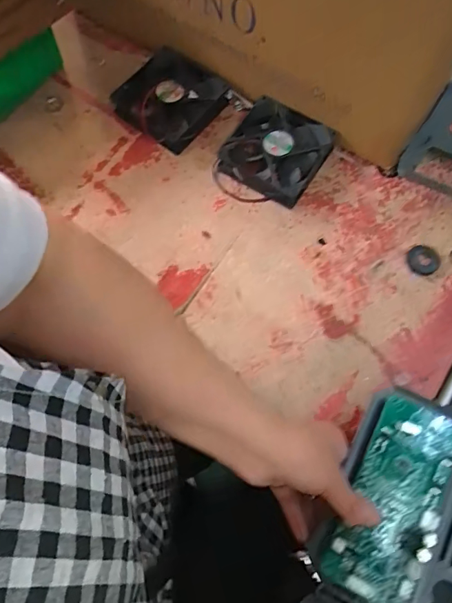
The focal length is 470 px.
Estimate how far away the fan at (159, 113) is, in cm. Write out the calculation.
Edge pixels: (200, 65), (137, 129)
Actual size ≈ 9.7 cm
Size in the image = √((200 − 137)² + (129 − 65)²) = 90 px
Depth = focal length × actual size ÷ size in the image = 470 × 9.7 ÷ 90 = 50.7 cm
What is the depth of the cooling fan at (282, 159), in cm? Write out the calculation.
Edge pixels: (231, 134), (315, 175)
Actual size ≈ 9.7 cm
Size in the image = √((315 − 231)² + (175 − 134)²) = 93 px
Depth = focal length × actual size ÷ size in the image = 470 × 9.7 ÷ 93 = 49.0 cm
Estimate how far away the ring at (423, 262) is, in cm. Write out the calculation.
Edge pixels: (405, 260), (440, 260)
Actual size ≈ 3.4 cm
Size in the image = 440 − 405 = 35 px
Depth = focal length × actual size ÷ size in the image = 470 × 3.4 ÷ 35 = 45.7 cm
